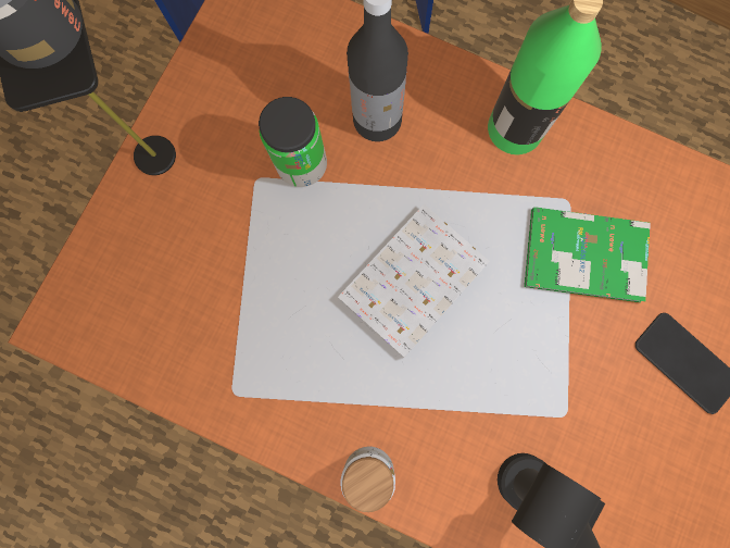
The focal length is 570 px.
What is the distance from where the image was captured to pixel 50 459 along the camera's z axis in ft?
4.605

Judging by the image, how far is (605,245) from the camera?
0.830m

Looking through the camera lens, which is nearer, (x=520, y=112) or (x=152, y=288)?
(x=520, y=112)

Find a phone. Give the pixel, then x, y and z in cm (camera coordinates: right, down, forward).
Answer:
(688, 363), at (46.8, 13.0, 80.8)

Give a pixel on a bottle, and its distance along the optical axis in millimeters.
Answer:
(377, 73), 689 millimeters

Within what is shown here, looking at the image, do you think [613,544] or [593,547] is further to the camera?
[613,544]

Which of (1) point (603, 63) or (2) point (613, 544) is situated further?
(1) point (603, 63)

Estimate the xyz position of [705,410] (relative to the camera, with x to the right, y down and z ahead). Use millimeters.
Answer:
(489, 196, 800)

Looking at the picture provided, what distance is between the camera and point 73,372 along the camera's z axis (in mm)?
835

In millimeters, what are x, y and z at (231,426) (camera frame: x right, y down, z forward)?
(-187, 215, 817)

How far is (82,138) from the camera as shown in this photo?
153.8 cm

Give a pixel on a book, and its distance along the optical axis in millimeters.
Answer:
(588, 254), 828 millimeters

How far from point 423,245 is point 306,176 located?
194mm

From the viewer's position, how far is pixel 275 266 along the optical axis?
85.2 centimetres

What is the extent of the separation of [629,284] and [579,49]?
36.4cm

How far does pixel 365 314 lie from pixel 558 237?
0.307 meters

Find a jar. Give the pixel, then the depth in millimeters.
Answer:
[368,480], 708 millimeters

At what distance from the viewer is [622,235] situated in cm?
83.2

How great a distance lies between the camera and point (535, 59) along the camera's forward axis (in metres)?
0.646

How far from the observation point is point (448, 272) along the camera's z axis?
0.825 meters

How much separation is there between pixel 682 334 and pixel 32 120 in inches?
63.17
